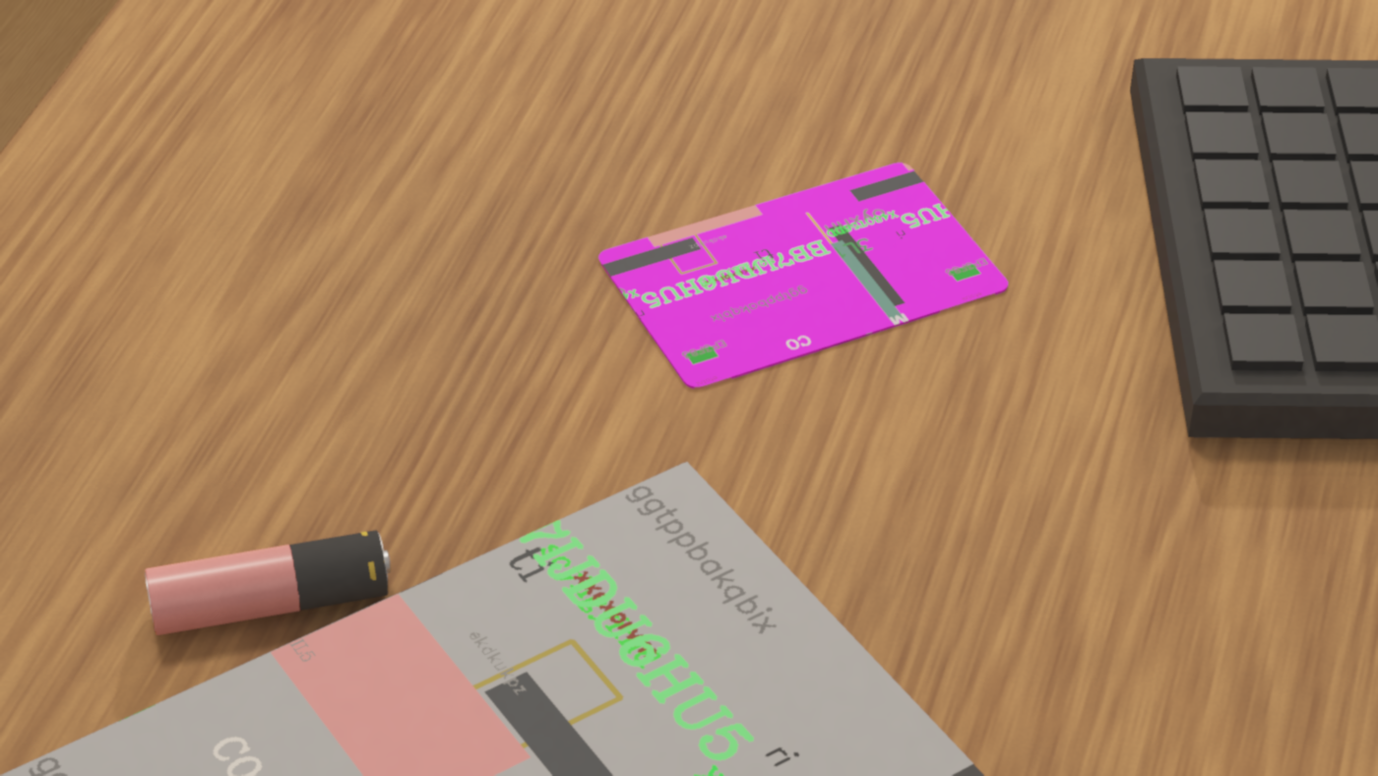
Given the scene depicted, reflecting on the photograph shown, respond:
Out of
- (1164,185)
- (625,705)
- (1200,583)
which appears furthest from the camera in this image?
(1164,185)

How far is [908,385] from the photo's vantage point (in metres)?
0.698

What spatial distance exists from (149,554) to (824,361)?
0.534 ft

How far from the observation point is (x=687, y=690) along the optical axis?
1.933ft

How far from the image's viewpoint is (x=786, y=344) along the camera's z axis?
0.706 meters

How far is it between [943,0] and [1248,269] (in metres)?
0.146

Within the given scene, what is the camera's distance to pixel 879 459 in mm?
679

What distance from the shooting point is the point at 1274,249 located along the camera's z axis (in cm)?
70.8

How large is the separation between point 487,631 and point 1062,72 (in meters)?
0.267

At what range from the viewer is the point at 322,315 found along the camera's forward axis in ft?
2.342

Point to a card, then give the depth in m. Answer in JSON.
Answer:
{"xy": [800, 274], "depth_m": 0.725}

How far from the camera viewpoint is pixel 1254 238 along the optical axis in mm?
711

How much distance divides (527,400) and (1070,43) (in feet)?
0.646

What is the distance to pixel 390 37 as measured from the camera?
0.796m

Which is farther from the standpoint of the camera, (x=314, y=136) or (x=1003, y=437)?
(x=314, y=136)

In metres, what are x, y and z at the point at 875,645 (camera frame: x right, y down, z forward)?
(0.040, 0.055, 0.638)

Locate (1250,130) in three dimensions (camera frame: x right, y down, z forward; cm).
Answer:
(13.9, -6.4, 74.2)

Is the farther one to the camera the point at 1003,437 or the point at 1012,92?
the point at 1012,92
